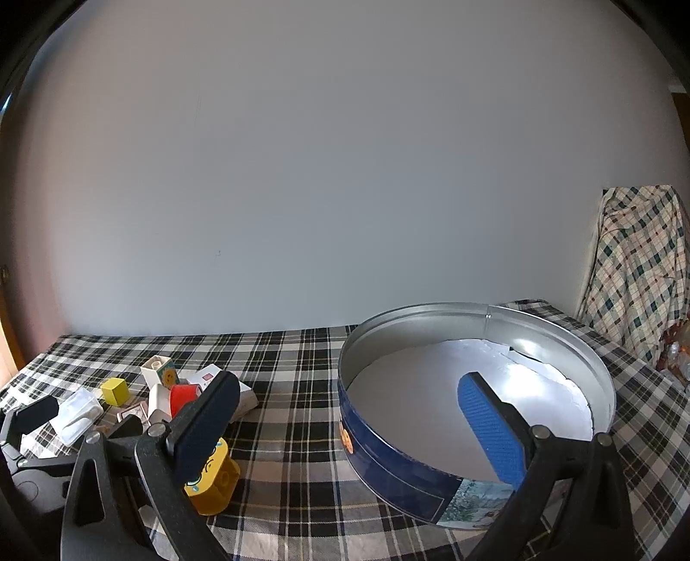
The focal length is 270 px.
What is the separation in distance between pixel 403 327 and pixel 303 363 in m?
0.13

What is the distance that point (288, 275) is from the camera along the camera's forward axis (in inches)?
15.63

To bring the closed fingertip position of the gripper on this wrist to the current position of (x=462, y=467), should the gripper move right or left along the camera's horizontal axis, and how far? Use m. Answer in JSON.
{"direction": "right", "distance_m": 0.089}

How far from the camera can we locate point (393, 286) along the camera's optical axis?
422mm

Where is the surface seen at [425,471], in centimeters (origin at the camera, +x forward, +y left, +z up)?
(10.9, -3.9, -8.8)

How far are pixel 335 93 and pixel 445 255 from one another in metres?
0.32

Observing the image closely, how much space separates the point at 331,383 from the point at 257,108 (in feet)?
1.31

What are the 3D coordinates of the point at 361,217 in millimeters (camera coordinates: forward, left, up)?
(382, -20, 119)

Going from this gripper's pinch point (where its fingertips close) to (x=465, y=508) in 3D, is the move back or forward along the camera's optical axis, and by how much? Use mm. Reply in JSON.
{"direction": "back", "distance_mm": 30}

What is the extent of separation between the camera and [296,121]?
0.32m

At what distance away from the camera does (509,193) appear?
0.39 metres

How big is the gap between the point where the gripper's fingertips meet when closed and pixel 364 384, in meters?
0.16

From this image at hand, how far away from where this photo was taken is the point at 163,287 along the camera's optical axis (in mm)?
376

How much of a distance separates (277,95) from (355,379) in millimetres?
409

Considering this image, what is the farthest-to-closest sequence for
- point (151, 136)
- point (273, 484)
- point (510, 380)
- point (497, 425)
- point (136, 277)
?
point (136, 277) > point (151, 136) > point (510, 380) > point (273, 484) > point (497, 425)

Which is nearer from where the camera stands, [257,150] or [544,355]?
[544,355]

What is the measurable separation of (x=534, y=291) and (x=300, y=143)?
53.4 centimetres

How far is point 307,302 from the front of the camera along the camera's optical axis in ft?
1.35

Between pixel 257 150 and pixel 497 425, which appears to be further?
pixel 257 150

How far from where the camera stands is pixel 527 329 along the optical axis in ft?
0.92

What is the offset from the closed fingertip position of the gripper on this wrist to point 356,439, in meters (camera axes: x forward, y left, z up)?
(0.027, -0.005, -0.056)

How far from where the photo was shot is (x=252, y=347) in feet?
1.21

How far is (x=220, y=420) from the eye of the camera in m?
0.08

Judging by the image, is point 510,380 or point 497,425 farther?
point 510,380

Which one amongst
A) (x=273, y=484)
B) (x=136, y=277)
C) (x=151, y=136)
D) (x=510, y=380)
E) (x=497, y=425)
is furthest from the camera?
(x=136, y=277)

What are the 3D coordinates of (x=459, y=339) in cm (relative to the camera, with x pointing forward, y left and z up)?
(34.2, -15.4, -5.9)

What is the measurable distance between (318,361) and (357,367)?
70 mm
